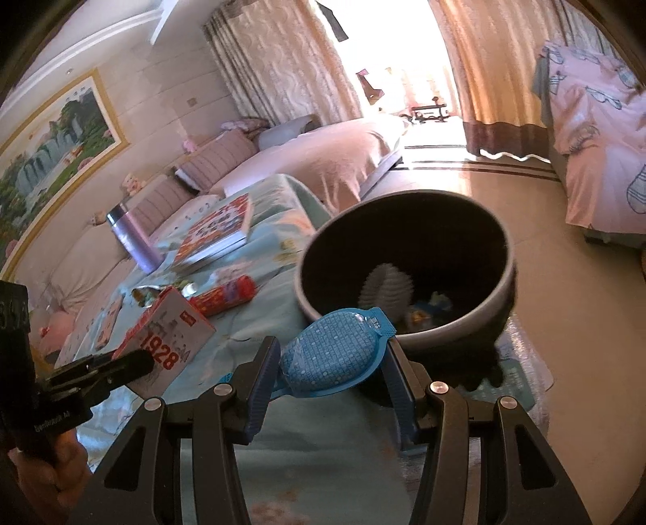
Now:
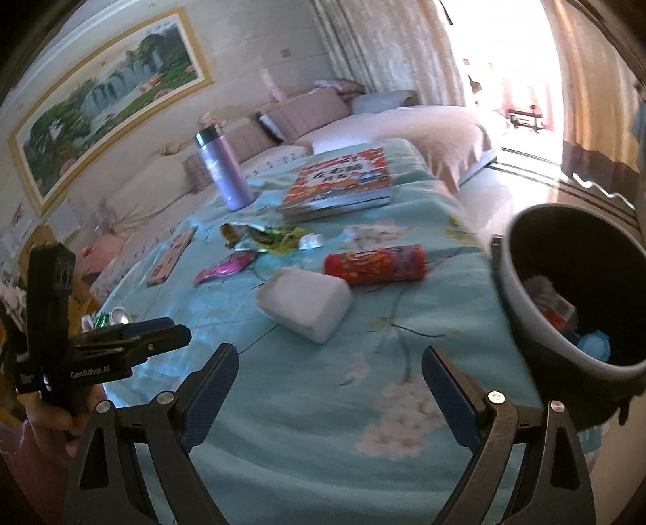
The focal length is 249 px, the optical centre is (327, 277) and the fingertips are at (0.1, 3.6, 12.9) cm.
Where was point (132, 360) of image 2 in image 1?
[90, 399]
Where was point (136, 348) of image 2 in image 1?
[93, 385]
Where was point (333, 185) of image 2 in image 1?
[206, 239]
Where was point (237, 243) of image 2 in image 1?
[145, 302]
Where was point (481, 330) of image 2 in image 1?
[274, 328]
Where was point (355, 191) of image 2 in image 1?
[219, 241]
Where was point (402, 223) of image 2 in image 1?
[250, 259]
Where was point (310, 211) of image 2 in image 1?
[190, 265]
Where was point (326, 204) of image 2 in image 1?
[199, 257]
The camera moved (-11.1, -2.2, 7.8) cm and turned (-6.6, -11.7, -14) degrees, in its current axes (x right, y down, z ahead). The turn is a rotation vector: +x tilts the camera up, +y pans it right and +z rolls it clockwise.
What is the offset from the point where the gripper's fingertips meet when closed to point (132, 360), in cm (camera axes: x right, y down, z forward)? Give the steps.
Same point in image 1: (90, 399)
Lens distortion: too large to triangulate
Depth by eye ≈ 12.4 cm
Right of the camera ≈ -13.3 cm
Down from the camera ≈ 5.6 cm
From the fingertips = (right, down, depth) - fingertips = (-13.3, 5.6, 12.4) - (0.1, 3.6, 12.9) = (-13.4, 2.0, -0.5) cm
Between the fingers? no
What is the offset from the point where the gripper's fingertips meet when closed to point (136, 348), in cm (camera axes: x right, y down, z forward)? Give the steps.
Same point in image 1: (93, 385)
Lens distortion: too large to triangulate
Depth by eye ≈ 13.2 cm
Right of the camera ≈ -13.5 cm
Down from the camera ≈ 5.0 cm
From the fingertips = (right, down, depth) - fingertips = (-13.5, 5.0, 13.2) - (0.1, 3.6, 12.9) = (-13.6, 1.4, 0.3) cm
Between the fingers? no
